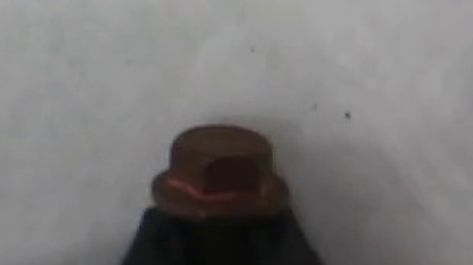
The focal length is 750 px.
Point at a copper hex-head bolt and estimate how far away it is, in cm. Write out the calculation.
Location: (222, 178)
Edge pixels: (164, 173), (274, 173)
Span in pixels = 274 - 164 = 110 px
Real span ≈ 1.6 cm
Distance from the camera = focal length · real span / span in pixels = 750 · 1.6 / 110 = 10.9 cm
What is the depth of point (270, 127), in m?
0.120
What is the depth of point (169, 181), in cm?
10.8
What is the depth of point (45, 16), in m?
0.117
